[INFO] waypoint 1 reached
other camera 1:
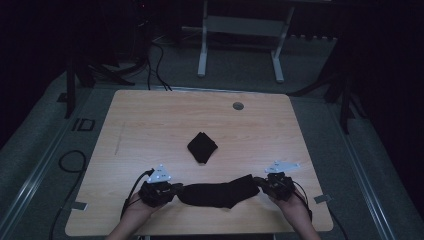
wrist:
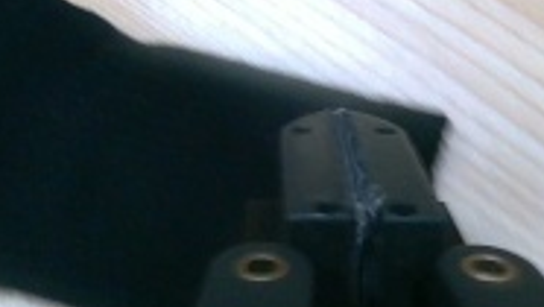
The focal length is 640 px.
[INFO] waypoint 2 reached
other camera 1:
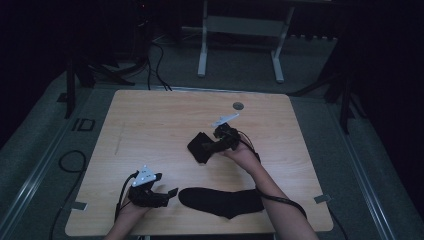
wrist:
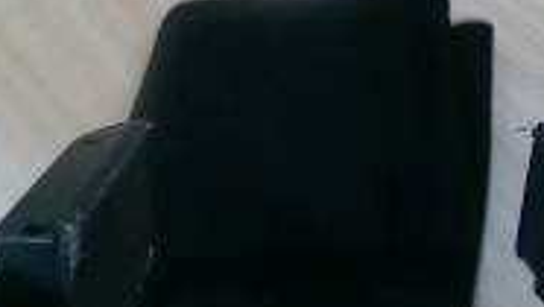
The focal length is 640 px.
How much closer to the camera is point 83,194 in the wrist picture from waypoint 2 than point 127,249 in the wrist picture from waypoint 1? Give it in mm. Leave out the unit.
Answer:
70
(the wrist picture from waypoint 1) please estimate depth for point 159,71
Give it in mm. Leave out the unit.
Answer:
173
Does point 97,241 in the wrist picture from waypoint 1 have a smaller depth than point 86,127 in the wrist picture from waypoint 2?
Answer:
Yes.
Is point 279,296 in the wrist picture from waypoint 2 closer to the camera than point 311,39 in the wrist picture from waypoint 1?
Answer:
Yes.
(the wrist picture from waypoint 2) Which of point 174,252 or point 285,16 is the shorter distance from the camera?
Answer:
point 174,252
